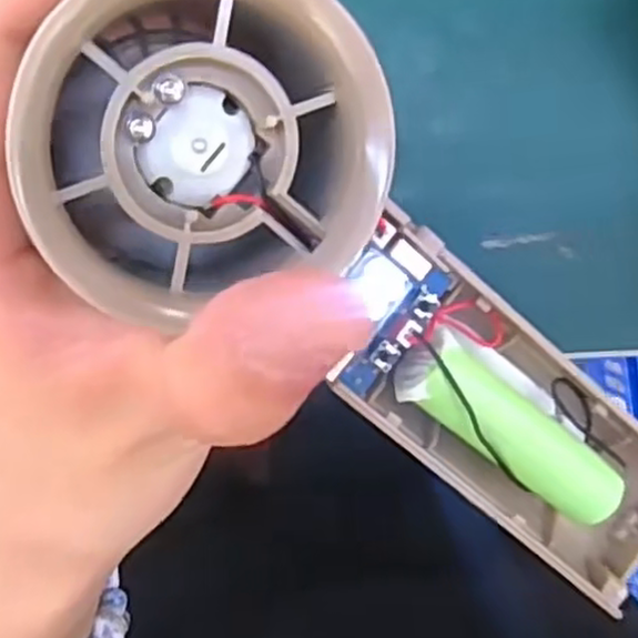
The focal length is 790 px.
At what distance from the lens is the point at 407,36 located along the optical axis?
0.643 feet

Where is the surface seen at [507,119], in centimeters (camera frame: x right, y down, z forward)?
(4.7, -5.2, 20.2)

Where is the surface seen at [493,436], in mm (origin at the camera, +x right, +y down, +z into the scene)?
(32, 21, 160)

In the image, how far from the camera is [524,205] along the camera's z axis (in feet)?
0.68

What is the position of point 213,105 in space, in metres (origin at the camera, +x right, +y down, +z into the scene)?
(-0.018, -0.035, 0.125)

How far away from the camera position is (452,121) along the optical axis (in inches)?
7.90

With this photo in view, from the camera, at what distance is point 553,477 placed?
6.62 inches

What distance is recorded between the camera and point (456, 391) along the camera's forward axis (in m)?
0.15

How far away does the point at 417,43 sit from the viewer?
0.645 ft

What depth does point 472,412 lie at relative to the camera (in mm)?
156

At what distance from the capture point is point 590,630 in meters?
0.37

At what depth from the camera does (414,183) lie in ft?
0.67
